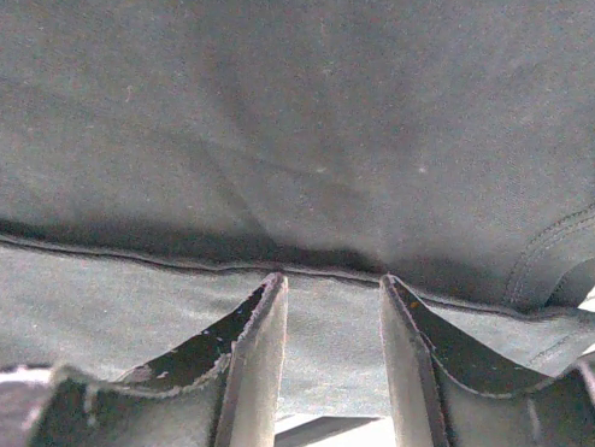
point (145, 43) depth estimate	0.112 meters
Euclidean distance point (514, 39) to the black cloth at (333, 342)	0.130 meters
point (549, 176) or the black cloth at (333, 342) nearer camera	Point (549, 176)
point (331, 168) depth from viewpoint	0.141 meters
more distant: point (506, 78) or point (229, 364)	Point (506, 78)
point (1, 293) depth (from camera)	0.161 meters
Euclidean point (506, 78)–point (1, 293)	0.170 meters
